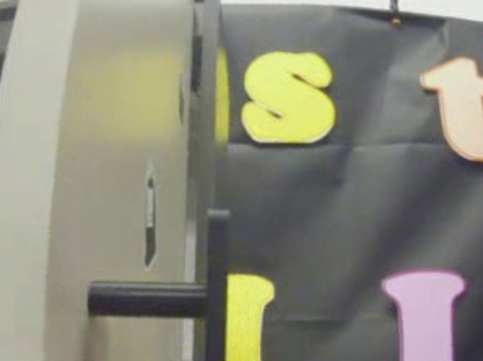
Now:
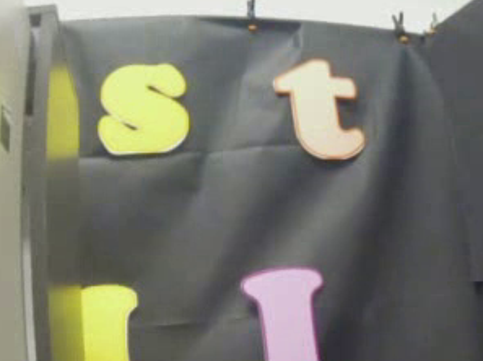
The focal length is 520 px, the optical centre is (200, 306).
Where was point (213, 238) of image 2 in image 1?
[355, 234]
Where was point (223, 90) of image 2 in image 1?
[369, 83]
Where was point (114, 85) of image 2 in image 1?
[258, 71]
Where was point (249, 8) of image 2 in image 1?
[392, 2]
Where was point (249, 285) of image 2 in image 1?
[390, 285]
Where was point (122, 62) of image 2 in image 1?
[266, 49]
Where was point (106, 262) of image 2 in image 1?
[244, 252]
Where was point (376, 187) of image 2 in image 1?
out of view
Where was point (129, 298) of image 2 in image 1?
[266, 290]
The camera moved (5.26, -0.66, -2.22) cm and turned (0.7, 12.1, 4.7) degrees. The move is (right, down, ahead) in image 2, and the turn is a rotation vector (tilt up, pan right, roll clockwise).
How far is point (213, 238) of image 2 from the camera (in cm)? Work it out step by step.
In image 1: (355, 234)
Lens distortion: too large to triangulate
Estimated depth ≈ 96.8 cm
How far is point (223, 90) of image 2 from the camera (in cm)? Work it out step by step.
In image 1: (369, 83)
Lens distortion: too large to triangulate
Estimated depth ≈ 103.0 cm
